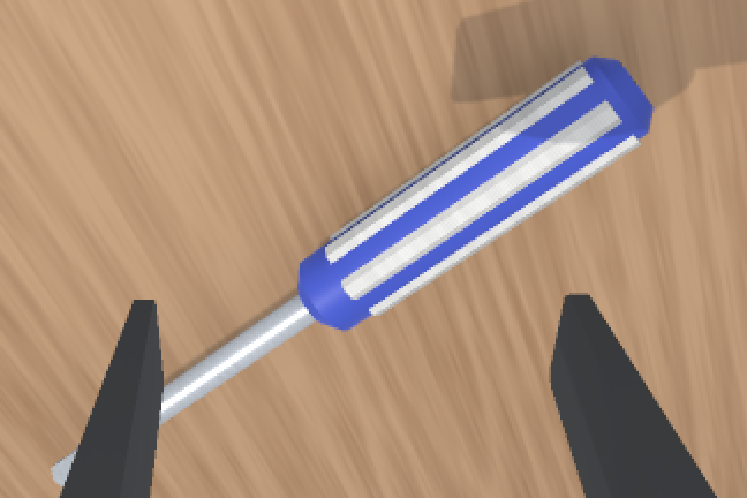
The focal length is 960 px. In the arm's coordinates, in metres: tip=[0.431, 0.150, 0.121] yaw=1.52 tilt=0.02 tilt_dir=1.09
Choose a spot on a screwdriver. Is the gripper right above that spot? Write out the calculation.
Screwdriver: pixel (443, 215)
Where the gripper would land: (329, 111)
Error right in the picture ≈ 0.020 m
Error up in the picture ≈ -0.012 m
Picture right, in the arm's axes = (cos(yaw), sin(yaw)) = (cos(1.52), sin(1.52)) = (0.051, 0.999)
Picture up, in the arm's axes = (-sin(yaw), cos(yaw)) = (-0.999, 0.051)
Move = error right · picture right + error up · picture up = 0.020 · (0.051, 0.999) + (-0.012) · (-0.999, 0.051) = (0.013, 0.019) m
Target = tip + move = (0.431, 0.150) + (0.013, 0.019) = (0.444, 0.169) m
Distance to move = √(0.013² + 0.019²) = 0.023 m
Lined up (within 0.02 m)? 0.023 ≥ 0.02, so no
